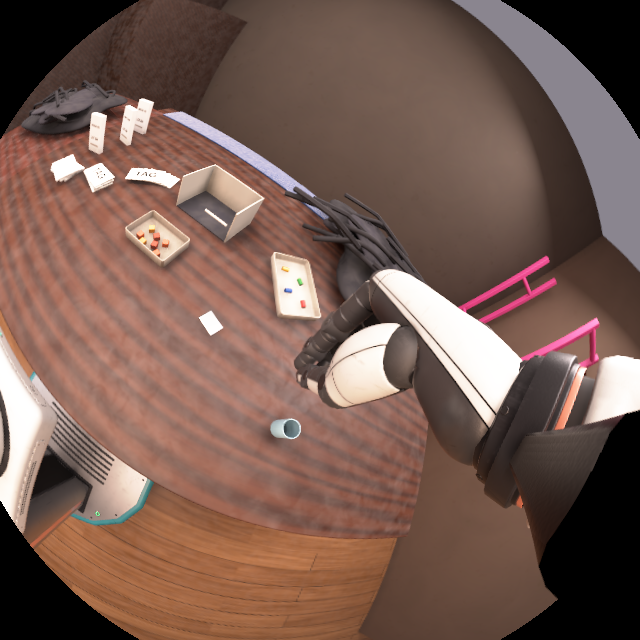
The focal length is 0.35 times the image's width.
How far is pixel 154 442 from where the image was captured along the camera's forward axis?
0.799 feet

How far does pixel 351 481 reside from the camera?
413mm

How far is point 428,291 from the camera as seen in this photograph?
0.364ft

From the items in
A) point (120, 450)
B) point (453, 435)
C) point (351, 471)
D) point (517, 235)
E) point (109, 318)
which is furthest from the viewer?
point (517, 235)

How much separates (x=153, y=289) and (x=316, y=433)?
17.41 inches

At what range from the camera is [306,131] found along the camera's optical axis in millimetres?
1290

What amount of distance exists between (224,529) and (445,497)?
150.0cm

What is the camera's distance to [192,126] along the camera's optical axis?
1.961 ft

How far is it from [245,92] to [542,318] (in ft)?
10.413

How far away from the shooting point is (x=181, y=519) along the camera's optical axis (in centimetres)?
56.0

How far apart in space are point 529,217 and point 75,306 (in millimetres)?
2506

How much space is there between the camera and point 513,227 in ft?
4.074

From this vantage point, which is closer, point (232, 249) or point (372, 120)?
point (232, 249)

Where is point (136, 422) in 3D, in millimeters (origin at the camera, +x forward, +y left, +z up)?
(239, 291, -163)

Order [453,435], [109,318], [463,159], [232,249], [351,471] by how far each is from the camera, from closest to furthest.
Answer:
1. [453,435]
2. [109,318]
3. [351,471]
4. [232,249]
5. [463,159]

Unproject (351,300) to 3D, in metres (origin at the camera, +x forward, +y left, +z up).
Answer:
(0.185, -0.027, 0.016)

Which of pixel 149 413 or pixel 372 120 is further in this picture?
pixel 372 120

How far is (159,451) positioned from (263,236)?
56.4 centimetres

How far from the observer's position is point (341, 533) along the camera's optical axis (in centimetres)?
33.1

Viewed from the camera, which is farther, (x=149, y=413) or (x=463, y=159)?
(x=463, y=159)

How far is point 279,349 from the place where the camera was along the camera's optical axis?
18.25 inches

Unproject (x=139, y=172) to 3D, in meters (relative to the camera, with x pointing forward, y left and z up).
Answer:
(0.375, 0.510, 0.417)

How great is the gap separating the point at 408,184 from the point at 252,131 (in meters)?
1.388
